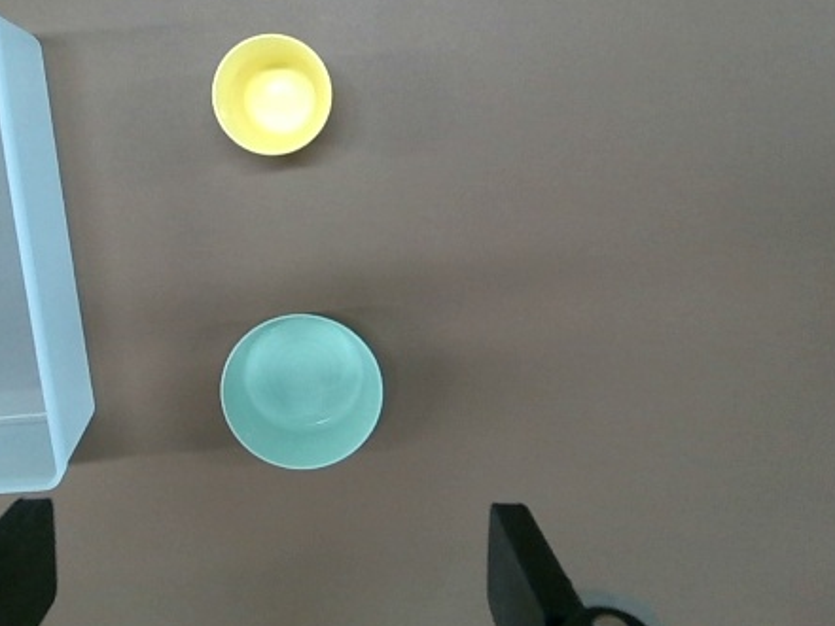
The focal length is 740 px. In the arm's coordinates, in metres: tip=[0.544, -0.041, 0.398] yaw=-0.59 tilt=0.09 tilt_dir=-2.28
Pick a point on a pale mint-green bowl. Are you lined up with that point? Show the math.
Pale mint-green bowl: at (302, 390)
Spot straight below the gripper: (314, 224)
Gap right in the picture ~ -0.012 m
Gap up in the picture ~ -0.133 m
Picture right, in the arm's axes = (cos(yaw), sin(yaw)) = (cos(-0.59), sin(-0.59)) = (0.831, -0.556)
Picture up, in the arm's axes = (-sin(yaw), cos(yaw)) = (0.556, 0.831)
Move = gap right * picture right + gap up * picture up = -0.012 * (0.831, -0.556) + (-0.133) * (0.556, 0.831) = (-0.084, -0.104) m
New position = tip + move = (0.544, -0.041) + (-0.084, -0.104) = (0.460, -0.145) m
Length of the move = sqrt((-0.084)**2 + (-0.104)**2) = 0.134 m
Lined up (within 0.02 m)? 0.134 >= 0.02, so no
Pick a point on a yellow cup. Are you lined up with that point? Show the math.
Yellow cup: at (271, 87)
Spot straight below the gripper: (314, 224)
Gap right in the picture ~ -0.030 m
Gap up in the picture ~ 0.104 m
Picture right, in the arm's axes = (cos(yaw), sin(yaw)) = (cos(-0.59), sin(-0.59)) = (0.831, -0.556)
Picture up, in the arm's axes = (-sin(yaw), cos(yaw)) = (0.556, 0.831)
Move = gap right * picture right + gap up * picture up = -0.030 * (0.831, -0.556) + 0.104 * (0.556, 0.831) = (0.033, 0.103) m
New position = tip + move = (0.544, -0.041) + (0.033, 0.103) = (0.577, 0.062) m
Length of the move = sqrt(0.033**2 + 0.103**2) = 0.108 m
Lined up (within 0.02 m)? 0.108 >= 0.02, so no
